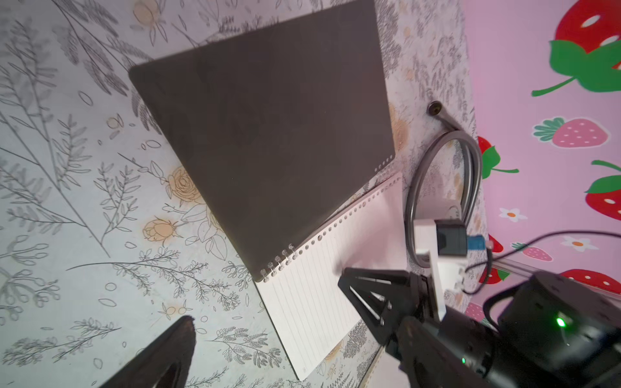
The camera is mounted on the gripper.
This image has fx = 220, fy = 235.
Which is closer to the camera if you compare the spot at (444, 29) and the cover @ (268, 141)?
The cover @ (268, 141)
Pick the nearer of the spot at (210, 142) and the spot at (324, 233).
The spot at (210, 142)
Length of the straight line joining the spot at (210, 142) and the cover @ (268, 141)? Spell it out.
Fifty-three millimetres
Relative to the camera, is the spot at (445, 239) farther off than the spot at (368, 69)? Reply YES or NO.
NO
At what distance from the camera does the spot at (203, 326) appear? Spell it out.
Two hundred two millimetres
